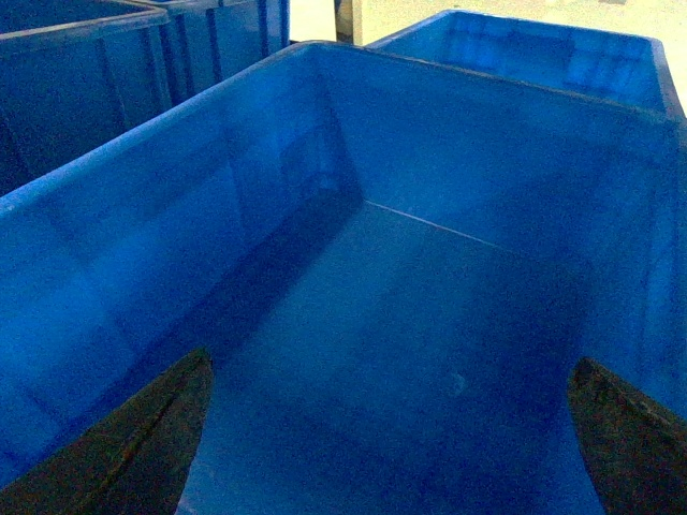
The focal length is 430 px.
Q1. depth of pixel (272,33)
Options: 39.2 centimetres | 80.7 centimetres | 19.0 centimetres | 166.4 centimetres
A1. 80.7 centimetres

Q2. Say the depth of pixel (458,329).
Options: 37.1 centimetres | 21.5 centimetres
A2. 37.1 centimetres

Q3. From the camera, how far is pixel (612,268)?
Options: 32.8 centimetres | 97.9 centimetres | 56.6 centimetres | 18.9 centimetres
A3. 32.8 centimetres

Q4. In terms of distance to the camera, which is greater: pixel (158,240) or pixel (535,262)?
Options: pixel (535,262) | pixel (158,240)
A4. pixel (535,262)

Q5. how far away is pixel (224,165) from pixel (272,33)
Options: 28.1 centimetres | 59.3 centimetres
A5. 59.3 centimetres

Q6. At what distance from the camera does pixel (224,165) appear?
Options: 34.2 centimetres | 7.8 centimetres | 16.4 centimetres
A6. 34.2 centimetres

